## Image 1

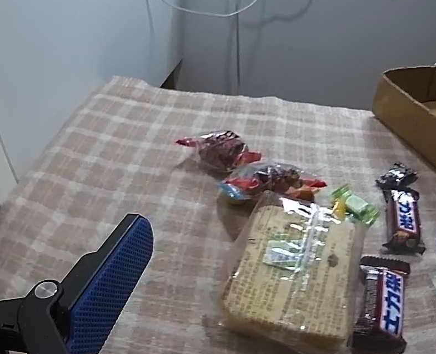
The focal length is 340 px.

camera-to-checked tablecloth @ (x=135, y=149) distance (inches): 14.1
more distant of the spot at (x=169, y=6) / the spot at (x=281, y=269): spot at (x=169, y=6)
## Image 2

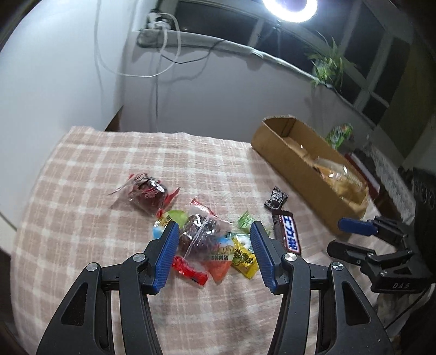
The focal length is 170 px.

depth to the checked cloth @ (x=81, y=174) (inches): 7.1
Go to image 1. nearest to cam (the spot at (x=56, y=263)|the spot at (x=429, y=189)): spot at (x=56, y=263)
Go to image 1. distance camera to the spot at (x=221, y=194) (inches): 12.3
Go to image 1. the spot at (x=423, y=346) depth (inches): 7.4
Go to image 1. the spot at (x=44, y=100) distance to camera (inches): 13.7
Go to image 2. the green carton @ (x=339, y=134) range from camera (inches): 29.0
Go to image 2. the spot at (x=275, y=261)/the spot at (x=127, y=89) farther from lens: spot at (x=127, y=89)
